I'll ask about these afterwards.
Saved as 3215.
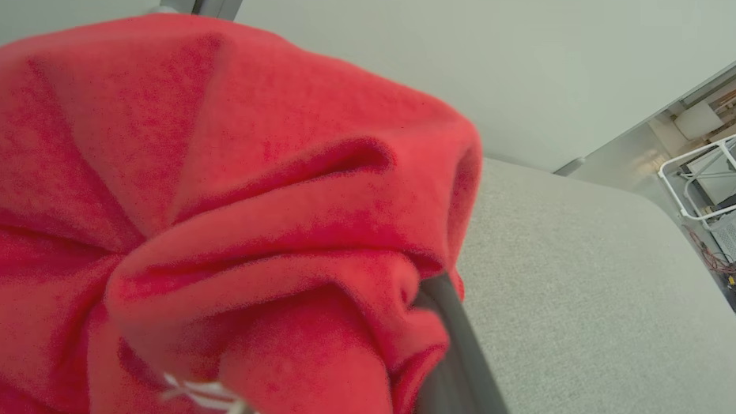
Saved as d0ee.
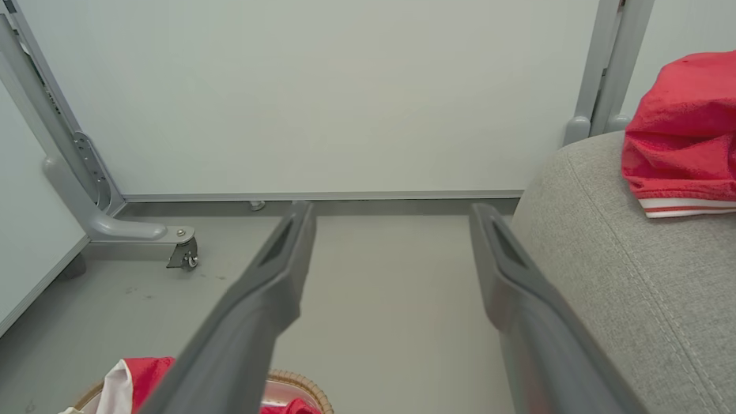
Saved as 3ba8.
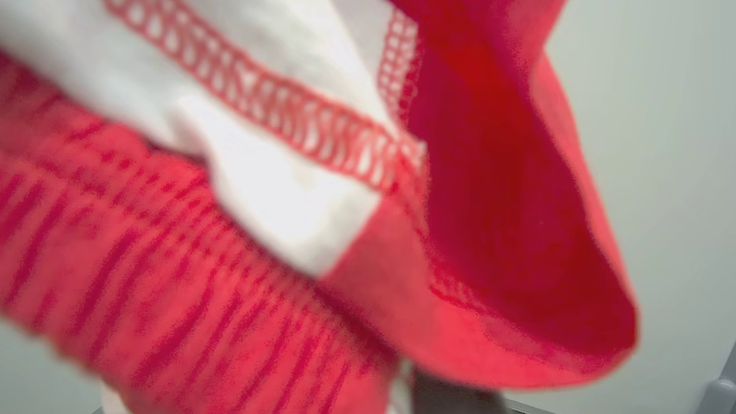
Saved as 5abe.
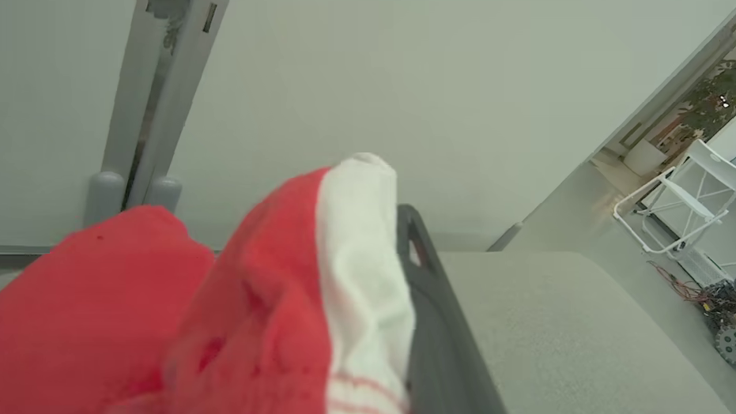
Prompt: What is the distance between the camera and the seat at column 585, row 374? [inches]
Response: 20.5 in.

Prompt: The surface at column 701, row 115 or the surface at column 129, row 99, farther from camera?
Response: The surface at column 701, row 115.

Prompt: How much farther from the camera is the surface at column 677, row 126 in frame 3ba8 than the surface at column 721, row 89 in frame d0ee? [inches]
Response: 8.7 in.

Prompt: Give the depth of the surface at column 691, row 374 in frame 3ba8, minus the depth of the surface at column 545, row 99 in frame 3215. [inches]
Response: -6.8 in.

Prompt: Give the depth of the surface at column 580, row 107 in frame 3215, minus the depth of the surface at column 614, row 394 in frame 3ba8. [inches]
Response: 6.9 in.

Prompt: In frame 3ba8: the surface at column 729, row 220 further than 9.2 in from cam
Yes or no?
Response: Yes.

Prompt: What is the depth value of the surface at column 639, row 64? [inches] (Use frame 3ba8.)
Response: 18.9 in.

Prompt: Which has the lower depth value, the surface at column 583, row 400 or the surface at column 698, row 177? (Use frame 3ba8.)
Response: The surface at column 698, row 177.

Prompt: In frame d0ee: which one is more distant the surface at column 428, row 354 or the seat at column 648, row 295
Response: The surface at column 428, row 354.

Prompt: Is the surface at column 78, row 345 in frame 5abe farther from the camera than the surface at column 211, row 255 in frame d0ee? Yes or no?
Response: No.

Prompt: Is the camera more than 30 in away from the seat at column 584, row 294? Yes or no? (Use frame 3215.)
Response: No.

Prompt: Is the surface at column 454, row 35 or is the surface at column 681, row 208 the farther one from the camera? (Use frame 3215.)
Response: The surface at column 681, row 208.

